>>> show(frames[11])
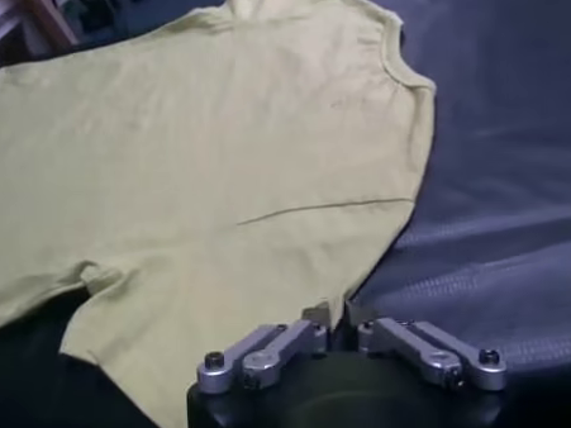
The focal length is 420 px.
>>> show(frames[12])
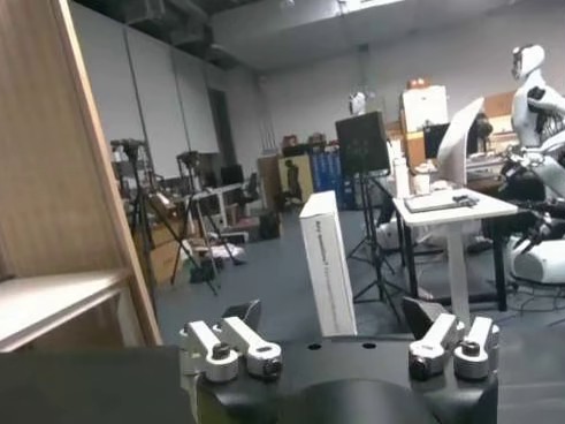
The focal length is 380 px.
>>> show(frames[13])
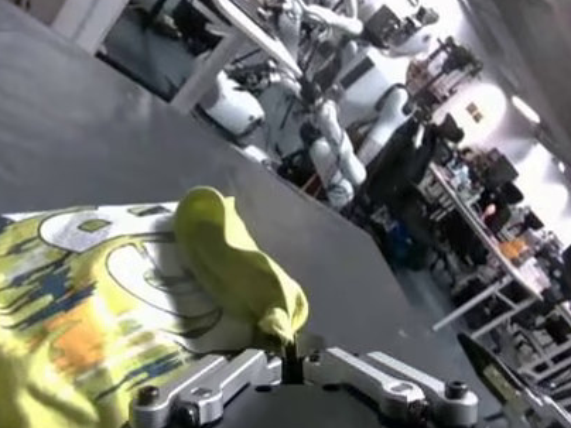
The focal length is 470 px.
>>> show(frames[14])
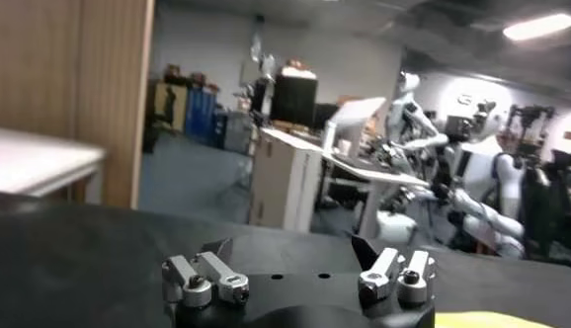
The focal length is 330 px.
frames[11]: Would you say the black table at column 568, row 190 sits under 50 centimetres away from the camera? Yes
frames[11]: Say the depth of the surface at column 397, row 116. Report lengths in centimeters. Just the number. 34.3
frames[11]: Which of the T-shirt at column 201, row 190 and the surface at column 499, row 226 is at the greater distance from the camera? T-shirt at column 201, row 190
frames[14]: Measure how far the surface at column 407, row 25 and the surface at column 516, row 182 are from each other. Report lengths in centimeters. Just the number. 555.9
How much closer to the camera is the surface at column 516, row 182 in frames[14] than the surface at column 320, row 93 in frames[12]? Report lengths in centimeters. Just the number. 544.4
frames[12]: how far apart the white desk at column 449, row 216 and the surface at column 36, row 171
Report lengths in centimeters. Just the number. 163.8
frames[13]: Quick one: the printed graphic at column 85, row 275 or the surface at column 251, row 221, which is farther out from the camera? surface at column 251, row 221
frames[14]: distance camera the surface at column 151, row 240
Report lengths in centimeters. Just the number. 47.6
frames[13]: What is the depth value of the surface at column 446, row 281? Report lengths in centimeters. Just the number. 469.6
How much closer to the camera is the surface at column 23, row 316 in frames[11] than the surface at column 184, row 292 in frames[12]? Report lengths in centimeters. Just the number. 334.6
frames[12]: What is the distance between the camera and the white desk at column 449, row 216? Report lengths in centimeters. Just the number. 124.0
